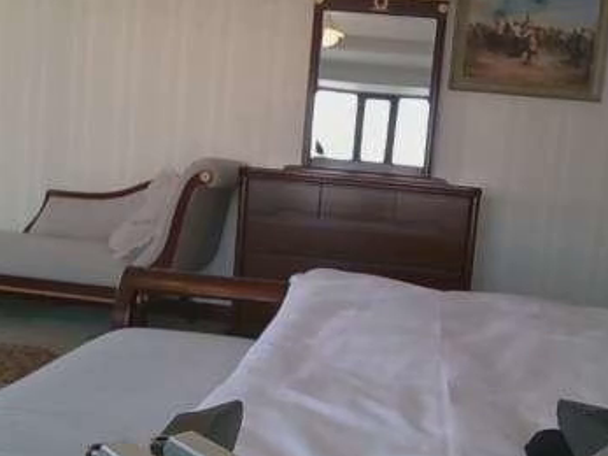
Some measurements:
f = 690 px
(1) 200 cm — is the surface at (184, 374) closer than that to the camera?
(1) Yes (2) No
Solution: (1) Yes
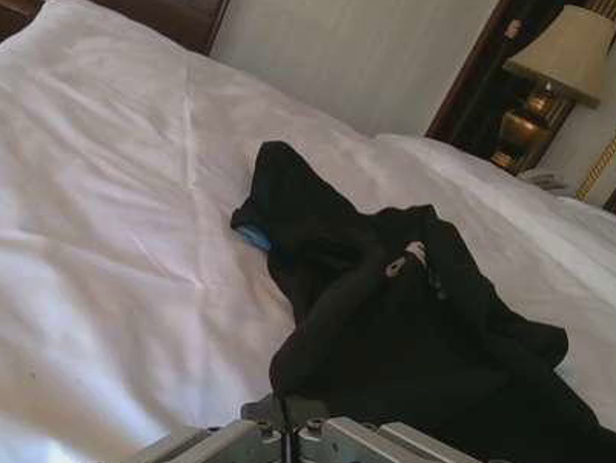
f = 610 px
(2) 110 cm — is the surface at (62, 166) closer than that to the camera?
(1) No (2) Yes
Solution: (2) Yes
